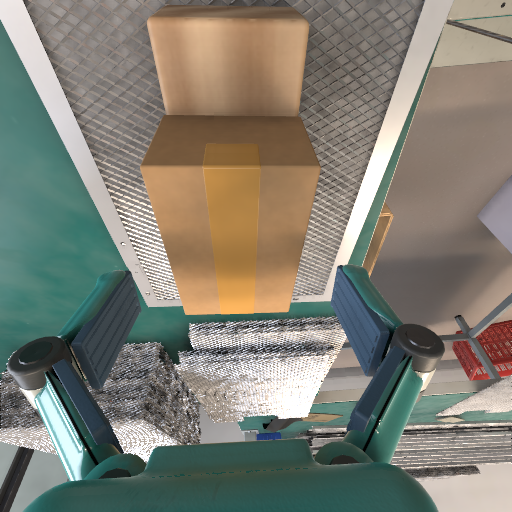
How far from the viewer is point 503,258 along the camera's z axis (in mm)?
1557

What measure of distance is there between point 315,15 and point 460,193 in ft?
4.500

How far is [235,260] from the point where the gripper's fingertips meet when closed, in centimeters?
1.8

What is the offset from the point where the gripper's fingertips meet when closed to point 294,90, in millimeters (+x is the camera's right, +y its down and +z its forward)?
(29, -97, 0)

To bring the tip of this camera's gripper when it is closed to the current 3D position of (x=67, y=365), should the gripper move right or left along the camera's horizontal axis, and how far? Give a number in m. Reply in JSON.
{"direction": "left", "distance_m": 0.047}

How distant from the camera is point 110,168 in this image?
0.690ft

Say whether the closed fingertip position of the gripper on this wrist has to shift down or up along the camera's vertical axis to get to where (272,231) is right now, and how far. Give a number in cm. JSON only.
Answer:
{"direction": "up", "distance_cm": 2.7}

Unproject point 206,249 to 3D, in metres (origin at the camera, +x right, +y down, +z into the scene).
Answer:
(-0.026, -0.003, 0.141)

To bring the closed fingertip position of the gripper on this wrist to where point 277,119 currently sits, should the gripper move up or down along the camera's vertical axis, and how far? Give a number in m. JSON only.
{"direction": "up", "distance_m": 0.085}

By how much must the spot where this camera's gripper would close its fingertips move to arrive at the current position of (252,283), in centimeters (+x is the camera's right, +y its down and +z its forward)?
(0.7, 0.1, 2.9)

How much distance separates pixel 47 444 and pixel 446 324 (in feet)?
8.200

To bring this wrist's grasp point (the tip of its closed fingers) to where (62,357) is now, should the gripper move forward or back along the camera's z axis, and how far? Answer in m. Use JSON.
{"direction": "back", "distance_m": 0.050}

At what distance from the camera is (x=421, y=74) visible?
17.1 centimetres

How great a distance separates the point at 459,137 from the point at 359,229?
1074mm

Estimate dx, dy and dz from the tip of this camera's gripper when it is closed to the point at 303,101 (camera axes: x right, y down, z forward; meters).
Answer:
(0.041, -0.118, 0.046)

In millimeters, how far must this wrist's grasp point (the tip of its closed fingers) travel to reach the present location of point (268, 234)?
30

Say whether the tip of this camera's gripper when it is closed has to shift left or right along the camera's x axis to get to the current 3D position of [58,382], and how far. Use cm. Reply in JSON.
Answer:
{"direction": "left", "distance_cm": 4.6}

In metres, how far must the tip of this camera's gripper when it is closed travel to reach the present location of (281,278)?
0.037

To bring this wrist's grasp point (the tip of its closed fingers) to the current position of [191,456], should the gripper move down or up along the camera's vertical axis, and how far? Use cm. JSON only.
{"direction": "down", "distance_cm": 2.4}

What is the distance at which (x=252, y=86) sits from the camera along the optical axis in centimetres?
13.3
